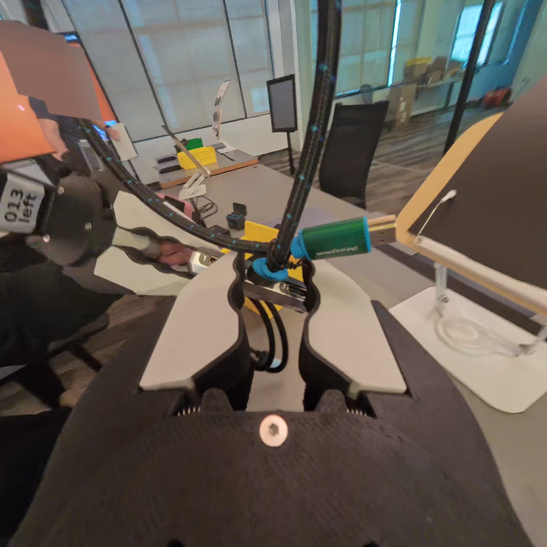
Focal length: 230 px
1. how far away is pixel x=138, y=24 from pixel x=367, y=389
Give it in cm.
545.9 centimetres.
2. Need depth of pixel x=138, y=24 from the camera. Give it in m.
3.445 metres.
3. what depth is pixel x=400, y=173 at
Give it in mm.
3027 millimetres.
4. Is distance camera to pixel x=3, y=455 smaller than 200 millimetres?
No.
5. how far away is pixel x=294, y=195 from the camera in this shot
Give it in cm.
8.5 centimetres.
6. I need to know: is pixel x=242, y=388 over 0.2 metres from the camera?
Yes.
